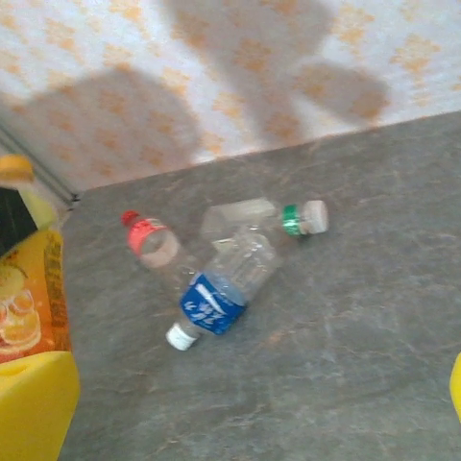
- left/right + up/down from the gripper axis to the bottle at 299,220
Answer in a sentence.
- The gripper should go 4.3 cm right and 12.0 cm down.
